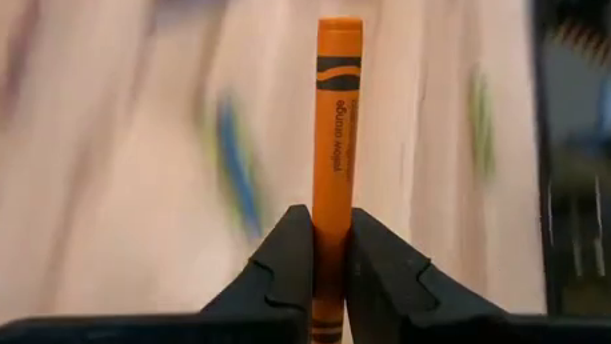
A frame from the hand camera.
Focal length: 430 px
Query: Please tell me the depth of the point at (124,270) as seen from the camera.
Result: The point at (124,270) has a depth from the camera of 25.4 cm.
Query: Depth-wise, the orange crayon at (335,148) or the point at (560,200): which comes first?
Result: When the orange crayon at (335,148) and the point at (560,200) are compared by distance to the camera, the closer is the orange crayon at (335,148).
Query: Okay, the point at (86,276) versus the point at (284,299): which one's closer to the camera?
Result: Weighing the point at (86,276) against the point at (284,299) for camera distance, the nearer is the point at (284,299).
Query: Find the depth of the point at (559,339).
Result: The scene depth at the point at (559,339) is 3.7 cm.
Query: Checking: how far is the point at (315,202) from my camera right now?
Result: The camera is separated from the point at (315,202) by 8.9 cm.
